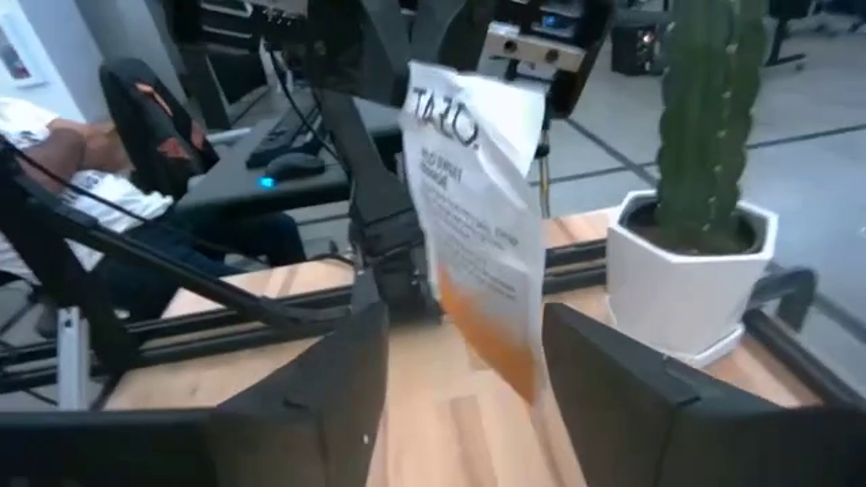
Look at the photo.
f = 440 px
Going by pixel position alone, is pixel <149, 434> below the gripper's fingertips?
yes
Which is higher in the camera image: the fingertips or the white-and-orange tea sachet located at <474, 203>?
the white-and-orange tea sachet located at <474, 203>
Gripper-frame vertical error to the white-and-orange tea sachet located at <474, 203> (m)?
up by 0.025
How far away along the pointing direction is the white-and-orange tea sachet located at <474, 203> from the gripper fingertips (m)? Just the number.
0.021
